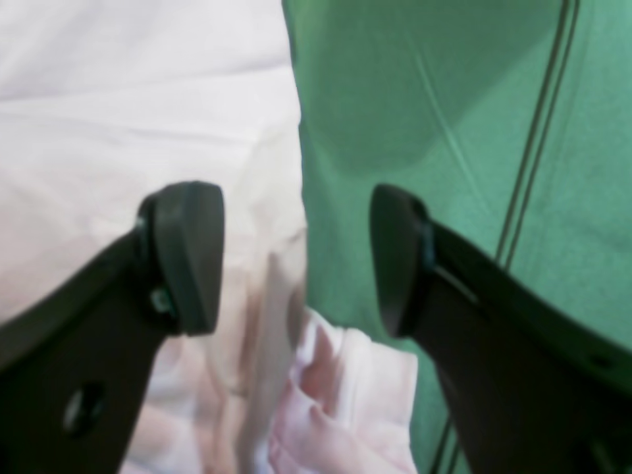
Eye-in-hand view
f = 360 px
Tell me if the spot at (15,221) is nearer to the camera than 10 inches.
Yes.
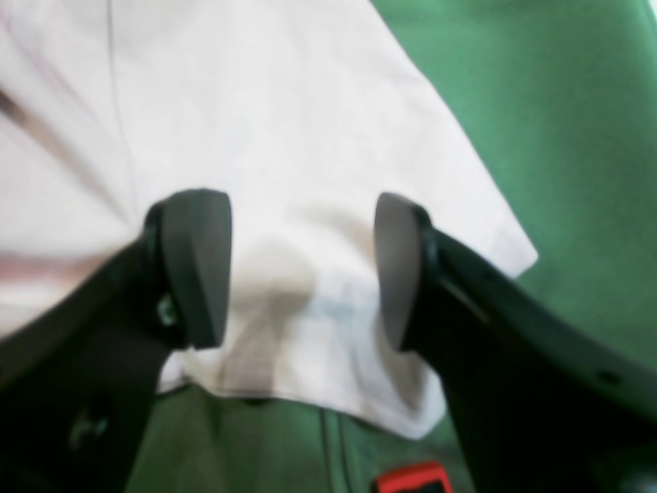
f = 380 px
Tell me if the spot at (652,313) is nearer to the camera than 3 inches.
No.
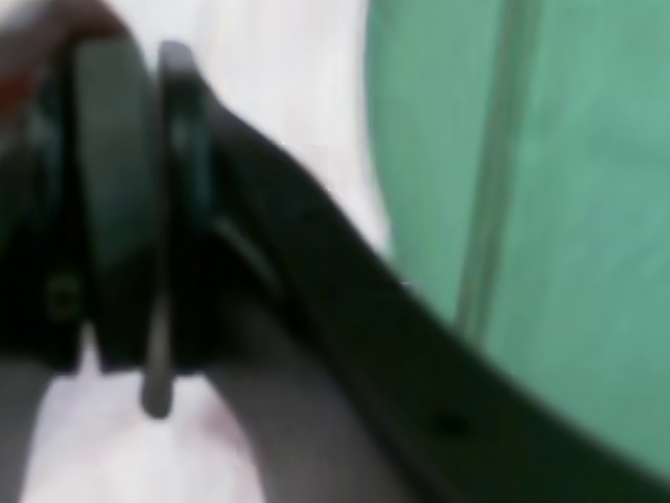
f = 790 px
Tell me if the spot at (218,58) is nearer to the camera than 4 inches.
No.
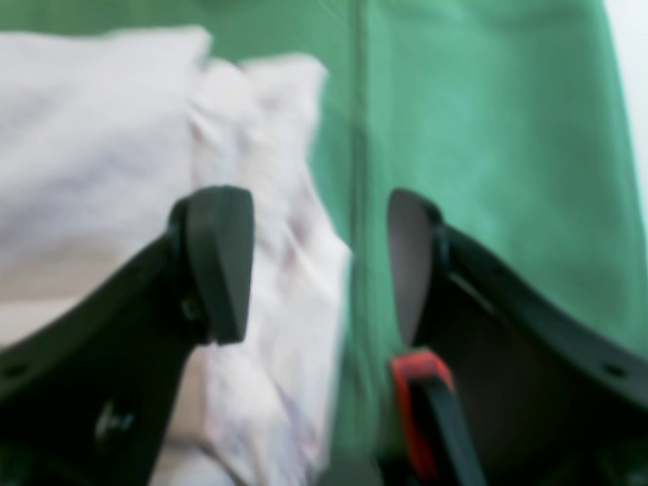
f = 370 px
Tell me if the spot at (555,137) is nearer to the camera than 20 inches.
Yes.
